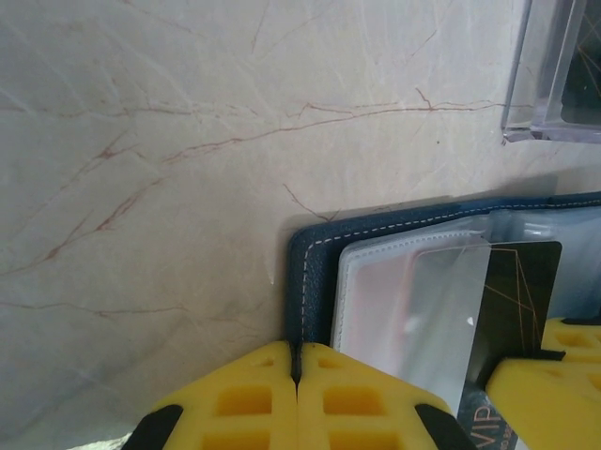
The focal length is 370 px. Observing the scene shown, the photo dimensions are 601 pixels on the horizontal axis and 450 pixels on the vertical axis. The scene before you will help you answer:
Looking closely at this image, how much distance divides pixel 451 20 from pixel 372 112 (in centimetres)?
3.1

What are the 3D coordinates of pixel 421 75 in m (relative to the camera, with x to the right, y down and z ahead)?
(0.031, -0.037, 0.089)

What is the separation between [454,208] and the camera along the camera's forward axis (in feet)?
0.356

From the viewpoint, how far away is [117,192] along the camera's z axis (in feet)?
0.203

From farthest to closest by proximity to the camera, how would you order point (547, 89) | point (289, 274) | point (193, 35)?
point (547, 89) → point (289, 274) → point (193, 35)

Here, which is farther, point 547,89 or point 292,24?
point 547,89

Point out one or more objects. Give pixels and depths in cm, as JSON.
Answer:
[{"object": "black card", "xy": [512, 300], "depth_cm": 11.3}]

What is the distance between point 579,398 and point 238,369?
94mm

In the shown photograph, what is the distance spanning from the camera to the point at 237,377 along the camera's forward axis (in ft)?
0.235

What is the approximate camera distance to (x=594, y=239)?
0.470 ft

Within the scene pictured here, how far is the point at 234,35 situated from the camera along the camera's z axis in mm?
64

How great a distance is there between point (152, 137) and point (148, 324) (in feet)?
0.120

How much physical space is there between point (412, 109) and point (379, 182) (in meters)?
0.020

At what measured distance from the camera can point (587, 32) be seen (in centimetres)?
10.3

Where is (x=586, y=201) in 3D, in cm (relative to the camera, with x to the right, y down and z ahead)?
(11.5, -1.0, 14.4)

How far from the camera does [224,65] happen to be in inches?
2.54

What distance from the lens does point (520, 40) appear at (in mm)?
105

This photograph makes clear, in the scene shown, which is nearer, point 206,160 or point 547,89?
point 206,160
